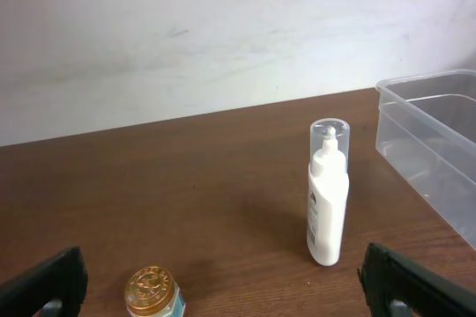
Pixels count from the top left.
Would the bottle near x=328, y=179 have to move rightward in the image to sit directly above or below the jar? No.
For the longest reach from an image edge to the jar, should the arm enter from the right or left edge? Right.
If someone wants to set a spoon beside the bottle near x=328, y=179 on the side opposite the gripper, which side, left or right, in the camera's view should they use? Right.
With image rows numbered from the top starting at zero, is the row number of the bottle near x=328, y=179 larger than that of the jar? No.
